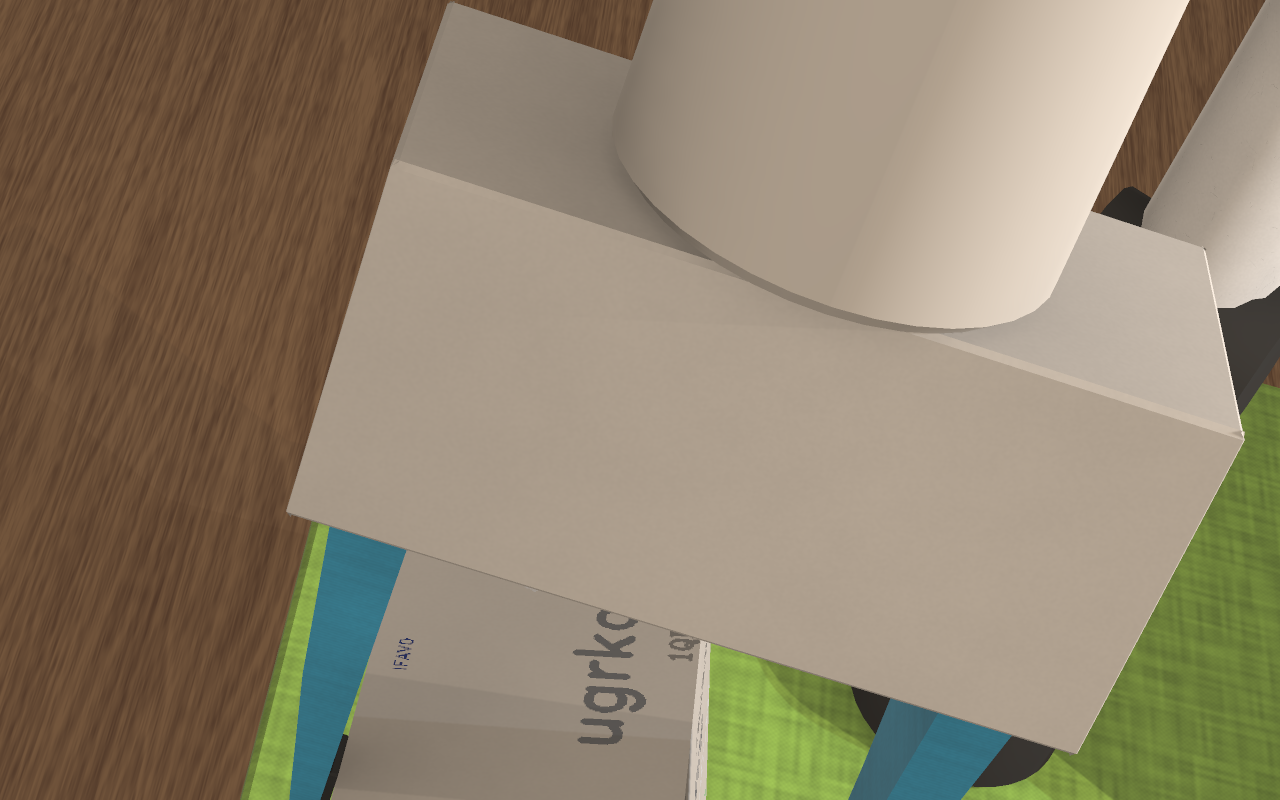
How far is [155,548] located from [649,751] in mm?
1644

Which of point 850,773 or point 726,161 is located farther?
point 850,773

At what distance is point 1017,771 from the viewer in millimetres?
873

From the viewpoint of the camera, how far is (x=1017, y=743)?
0.859 metres

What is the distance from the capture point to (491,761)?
1.498 feet

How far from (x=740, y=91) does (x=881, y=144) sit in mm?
20

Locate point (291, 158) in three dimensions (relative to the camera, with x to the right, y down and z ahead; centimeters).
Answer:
(-31.5, -21.8, 242.1)

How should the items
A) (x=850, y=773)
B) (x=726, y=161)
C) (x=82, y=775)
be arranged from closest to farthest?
(x=726, y=161) < (x=850, y=773) < (x=82, y=775)

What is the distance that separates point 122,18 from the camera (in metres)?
2.495

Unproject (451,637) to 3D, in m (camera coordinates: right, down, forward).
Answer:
(-0.034, 0.043, 0.486)

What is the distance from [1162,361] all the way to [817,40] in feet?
0.254

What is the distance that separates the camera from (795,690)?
34.92 inches

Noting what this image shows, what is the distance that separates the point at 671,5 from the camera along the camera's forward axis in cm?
36.6

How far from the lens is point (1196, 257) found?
417 millimetres

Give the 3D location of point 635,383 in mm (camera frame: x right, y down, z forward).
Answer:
(-1, -2, 378)

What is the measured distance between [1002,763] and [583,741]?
1.405ft

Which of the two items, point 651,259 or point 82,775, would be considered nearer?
point 651,259

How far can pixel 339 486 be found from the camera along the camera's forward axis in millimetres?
392

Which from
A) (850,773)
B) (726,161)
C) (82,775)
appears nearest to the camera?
(726,161)

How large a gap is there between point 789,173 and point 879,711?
53.9cm

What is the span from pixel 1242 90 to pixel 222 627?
140.6 centimetres

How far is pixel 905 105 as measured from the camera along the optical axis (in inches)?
13.59
